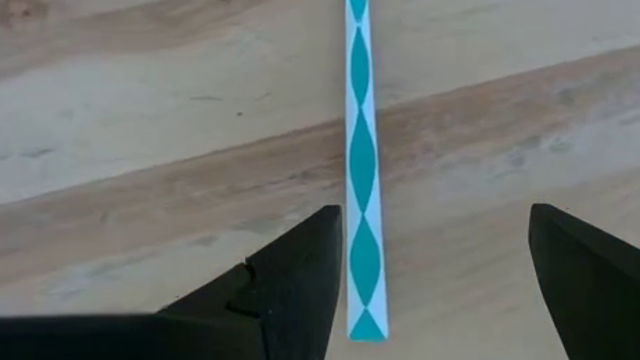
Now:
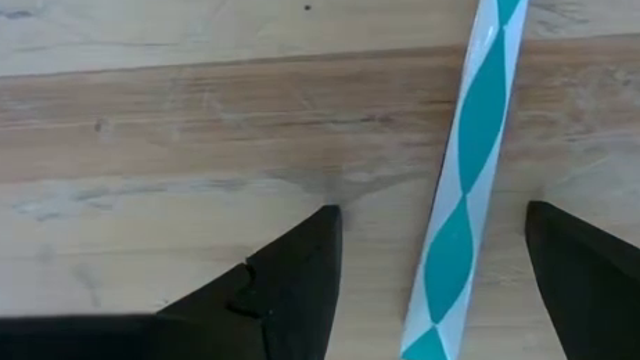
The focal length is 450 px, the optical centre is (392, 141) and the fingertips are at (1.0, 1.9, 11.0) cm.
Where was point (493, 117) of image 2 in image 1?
[369, 159]
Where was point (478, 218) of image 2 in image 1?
[377, 228]
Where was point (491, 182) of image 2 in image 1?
[379, 202]
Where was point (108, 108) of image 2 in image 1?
[110, 205]
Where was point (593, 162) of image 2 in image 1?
[448, 175]
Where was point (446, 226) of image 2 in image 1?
[357, 237]
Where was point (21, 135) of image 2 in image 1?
[46, 236]
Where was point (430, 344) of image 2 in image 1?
[367, 323]
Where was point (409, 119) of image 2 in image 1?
[320, 171]
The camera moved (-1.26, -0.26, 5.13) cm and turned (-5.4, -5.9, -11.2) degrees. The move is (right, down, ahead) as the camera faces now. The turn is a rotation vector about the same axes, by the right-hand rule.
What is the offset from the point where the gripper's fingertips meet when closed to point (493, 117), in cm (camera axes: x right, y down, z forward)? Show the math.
Same point in image 1: (369, 159)
Lens distortion: small
With the camera's turn undone = (369, 159) rotated by (5.4, 5.9, 11.2) degrees = (416, 116)
Shift in x = 416 − 493 = -77 px
Pixels from centre = 416 − 392 = 24 px
Depth = (focal length × move right − pixels from centre × move ahead) / shift = (450 × (-1.26) − 24 × 5.13) / (-77) = (-567 − 123.12) / (-77) = -690.12 / (-77) = 9.0 cm
Right of the camera = (x − centre x) × depth / focal length = (493 − 392) × 9.0 / 450 = 2.0 cm
Down from the camera = (y − centre y) × depth / focal length = (117 − 141) × 9.0 / 450 = -0.5 cm
From the fingertips = (right, down, depth) − fingertips = (2.0, -0.5, 9.0) − (1.0, 1.9, 11.0) = (1.0, -2.4, -2.0) cm
Is that point where the fingertips would close? no
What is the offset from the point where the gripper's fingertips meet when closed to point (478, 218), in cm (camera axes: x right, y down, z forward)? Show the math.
Same point in image 1: (377, 228)
Lens distortion: small
With the camera's turn undone = (377, 228) rotated by (5.4, 5.9, 11.2) degrees = (411, 185)
Shift in x = 411 − 478 = -67 px
Pixels from centre = 411 − 392 = 19 px
Depth = (focal length × move right − pixels from centre × move ahead) / shift = (450 × (-1.26) − 19 × 5.13) / (-67) = (-567 − 97.47) / (-67) = -664.47 / (-67) = 9.9 cm
Right of the camera = (x − centre x) × depth / focal length = (478 − 392) × 9.9 / 450 = 1.9 cm
Down from the camera = (y − centre y) × depth / focal length = (218 − 141) × 9.9 / 450 = 1.7 cm
From the fingertips = (right, down, depth) − fingertips = (1.9, 1.7, 9.9) − (1.0, 1.9, 11.0) = (0.9, -0.2, -1.1) cm
Is that point where the fingertips would close? yes
